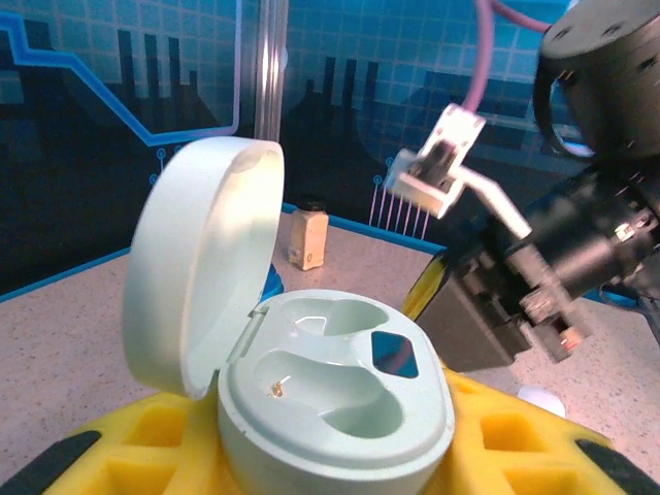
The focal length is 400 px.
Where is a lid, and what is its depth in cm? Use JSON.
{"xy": [179, 293], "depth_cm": 4.8}
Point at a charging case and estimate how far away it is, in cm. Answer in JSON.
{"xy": [317, 418], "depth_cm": 5.6}
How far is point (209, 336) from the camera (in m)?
0.07
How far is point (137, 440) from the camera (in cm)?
6.3
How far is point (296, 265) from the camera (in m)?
0.60
